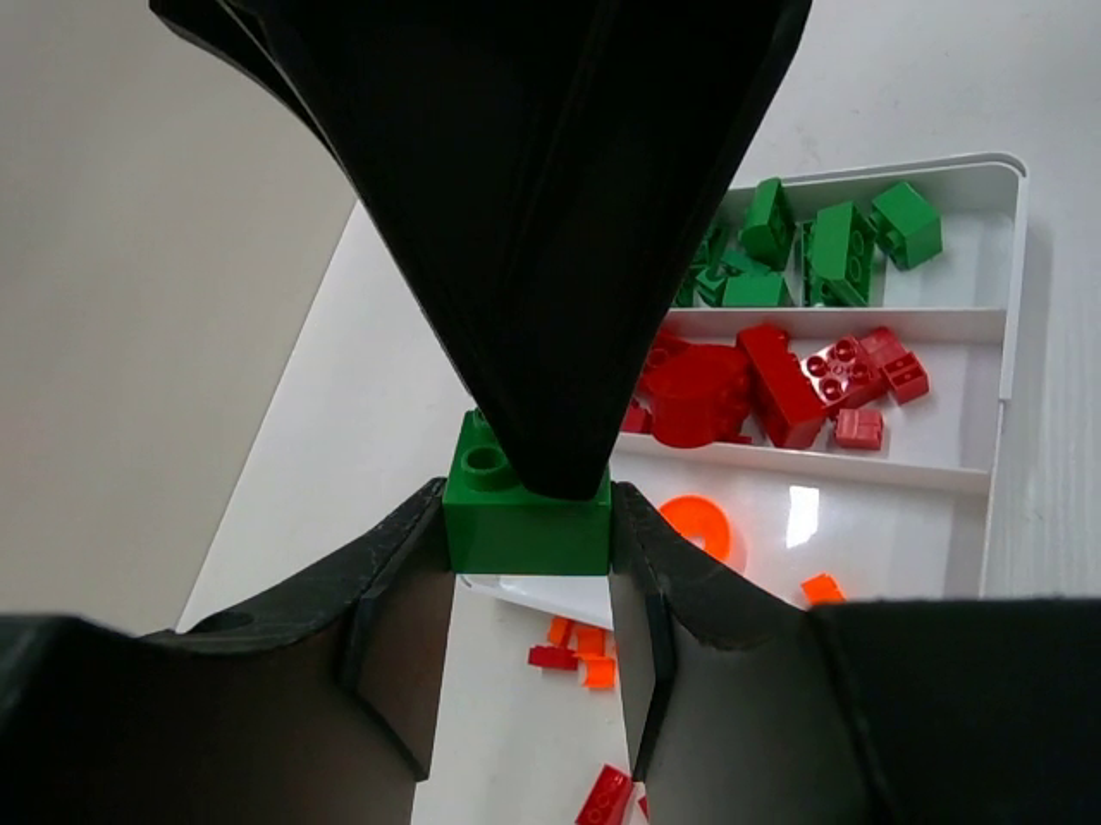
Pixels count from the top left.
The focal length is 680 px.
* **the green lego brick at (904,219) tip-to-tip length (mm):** 44
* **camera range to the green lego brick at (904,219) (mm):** 346
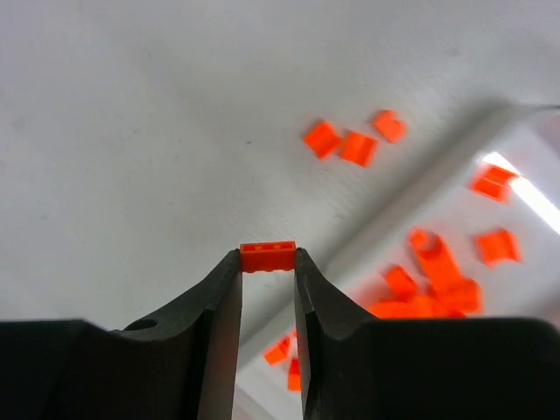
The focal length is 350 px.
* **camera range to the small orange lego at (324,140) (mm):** 186
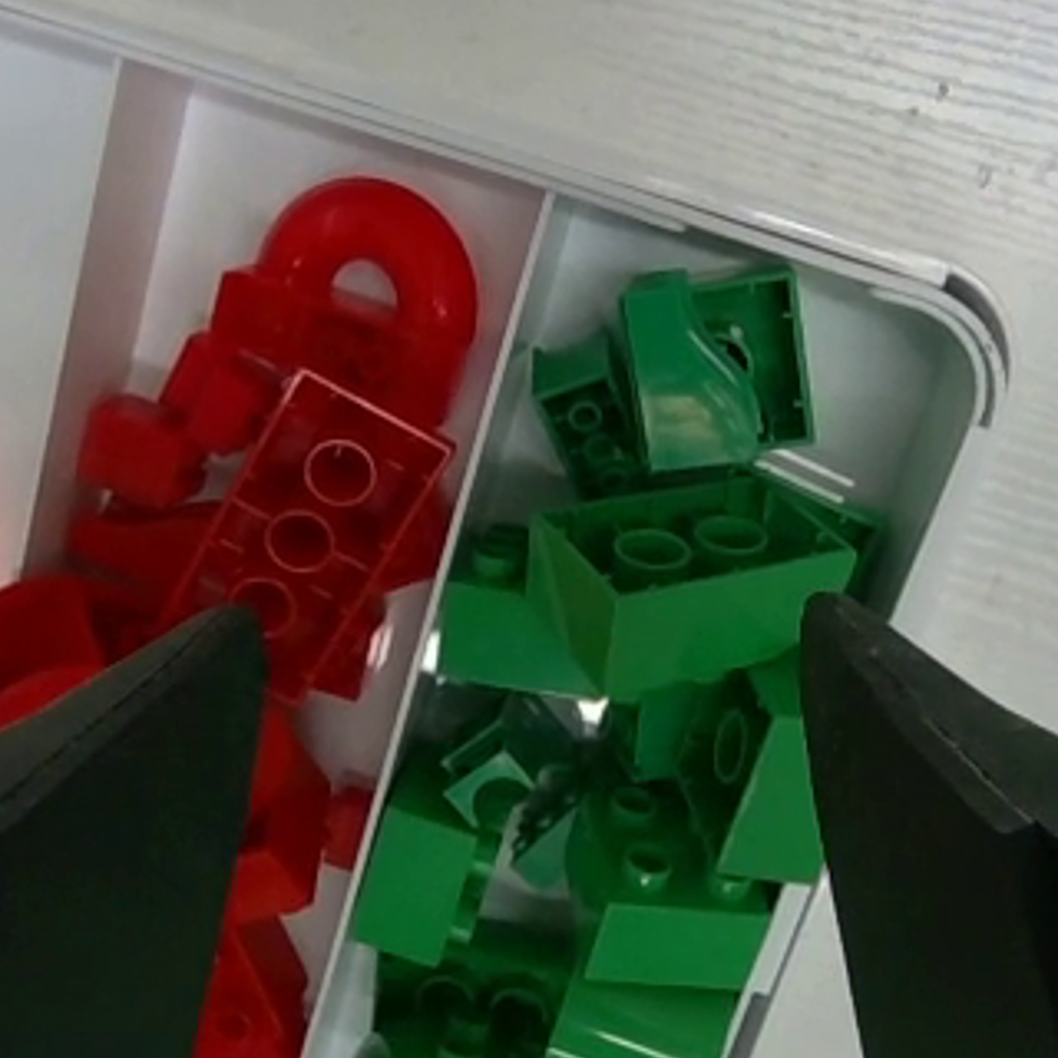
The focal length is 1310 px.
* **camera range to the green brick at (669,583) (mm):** 216
